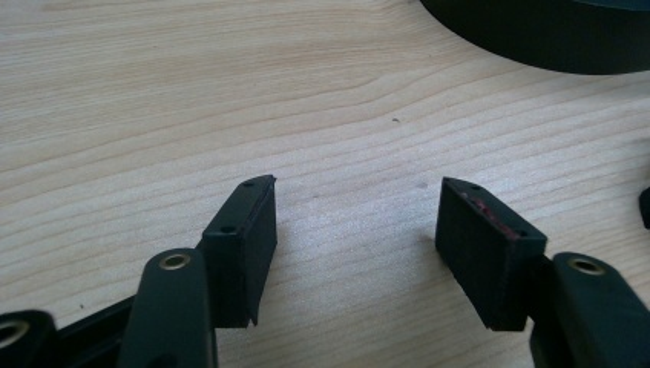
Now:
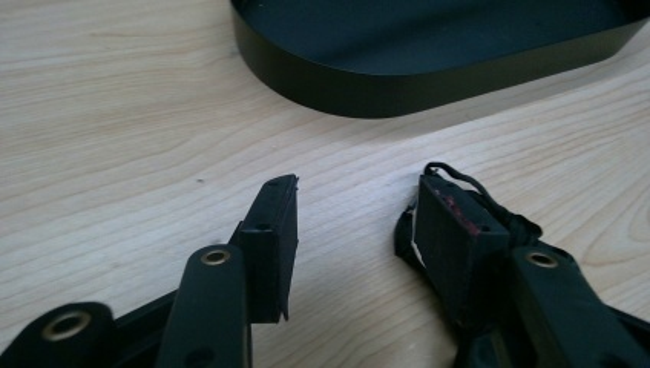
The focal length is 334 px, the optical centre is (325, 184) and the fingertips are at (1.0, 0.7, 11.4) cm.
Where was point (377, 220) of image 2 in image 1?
[613, 185]
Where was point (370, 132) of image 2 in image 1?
[585, 88]
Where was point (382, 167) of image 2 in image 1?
[608, 128]
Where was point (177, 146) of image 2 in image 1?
[366, 83]
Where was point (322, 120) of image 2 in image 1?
[524, 71]
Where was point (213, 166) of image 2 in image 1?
[408, 107]
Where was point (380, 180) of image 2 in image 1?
[608, 141]
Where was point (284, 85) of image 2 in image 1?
[469, 29]
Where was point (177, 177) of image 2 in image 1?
[370, 113]
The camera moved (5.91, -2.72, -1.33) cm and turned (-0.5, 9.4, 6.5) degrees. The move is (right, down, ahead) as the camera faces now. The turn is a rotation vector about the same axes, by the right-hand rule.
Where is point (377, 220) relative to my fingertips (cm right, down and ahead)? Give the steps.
Match in image 1: (613, 185)
Lens distortion: small
With the camera's turn undone = (613, 185) rotated by (0.5, -9.4, -6.5) degrees = (527, 156)
Parallax in x = 527 - 377 = 150 px
Pixels from centre = 527 - 325 = 202 px
Depth = (focal length * move right - pixels from centre * move ahead) / parallax = (334 * 5.91 - 202 * (-1.33)) / 150 = (1973.94 - (-268.66)) / 150 = 2242.6 / 150 = 15.0 cm
Right of the camera = (x - centre x) * depth / focal length = (377 - 325) * 15.0 / 334 = 2.3 cm
Down from the camera = (y - centre y) * depth / focal length = (220 - 184) * 15.0 / 334 = 1.6 cm
Offset = (right, down, depth) - fingertips = (2.3, 1.6, 15.0) - (1.0, 0.7, 11.4) = (1.3, 0.9, 3.6) cm
Between the fingers? no
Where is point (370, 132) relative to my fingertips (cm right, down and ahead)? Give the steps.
Match in image 1: (585, 88)
Lens distortion: small
With the camera's turn undone = (585, 88) rotated by (0.5, -9.4, -6.5) degrees = (496, 71)
Parallax in x = 496 - 370 = 126 px
Pixels from centre = 496 - 325 = 171 px
Depth = (focal length * move right - pixels from centre * move ahead) / parallax = (334 * 5.91 - 171 * (-1.33)) / 126 = (1973.94 - (-227.43)) / 126 = 2201.37 / 126 = 17.5 cm
Right of the camera = (x - centre x) * depth / focal length = (370 - 325) * 17.5 / 334 = 2.4 cm
Down from the camera = (y - centre y) * depth / focal length = (132 - 184) * 17.5 / 334 = -2.7 cm
Offset = (right, down, depth) - fingertips = (2.4, -2.7, 17.5) - (1.0, 0.7, 11.4) = (1.4, -3.4, 6.1) cm
Between the fingers? no
